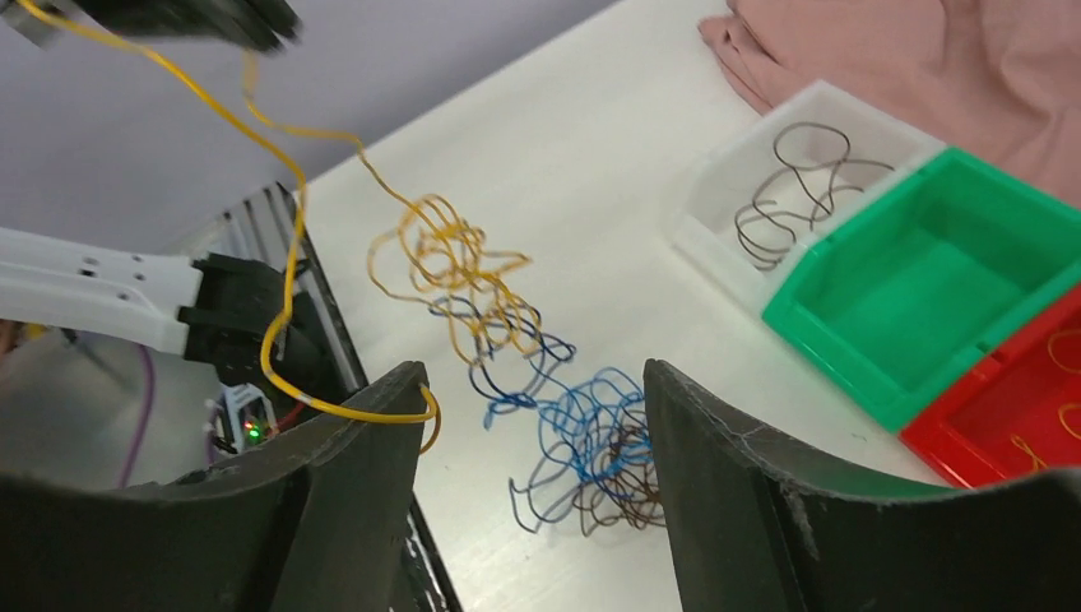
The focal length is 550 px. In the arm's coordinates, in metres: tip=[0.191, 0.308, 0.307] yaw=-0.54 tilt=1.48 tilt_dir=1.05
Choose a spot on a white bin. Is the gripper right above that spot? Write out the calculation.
White bin: pixel (760, 245)
Going straight down, the gripper lands at: (638, 558)
Error right in the picture ~ 0.134 m
Error up in the picture ~ 0.252 m
Picture right, in the arm's axes = (cos(yaw), sin(yaw)) = (cos(-0.54), sin(-0.54)) = (0.858, -0.514)
Picture up, in the arm's axes = (-sin(yaw), cos(yaw)) = (0.514, 0.858)
Move = error right * picture right + error up * picture up = 0.134 * (0.858, -0.514) + 0.252 * (0.514, 0.858) = (0.244, 0.147) m
Goal = tip + move = (0.191, 0.308) + (0.244, 0.147) = (0.435, 0.455) m
Length of the move = sqrt(0.244**2 + 0.147**2) = 0.285 m
Lined up (within 0.02 m)? 0.285 >= 0.02, so no
